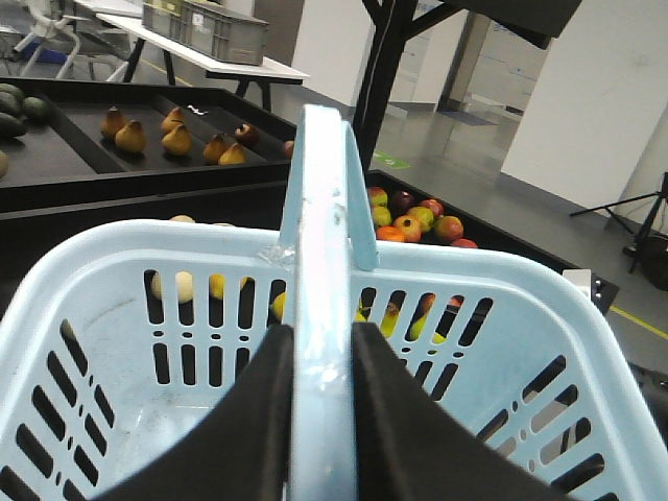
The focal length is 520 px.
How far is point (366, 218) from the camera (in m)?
0.24
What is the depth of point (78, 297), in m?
0.25
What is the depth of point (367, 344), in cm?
10.5
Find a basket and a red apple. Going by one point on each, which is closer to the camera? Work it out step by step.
Basket: at (112, 370), depth ≈ 29.9 cm
Red apple: at (407, 223), depth ≈ 126.6 cm
Compare the depths: 29.9 < 126.6
Closer to the camera: basket
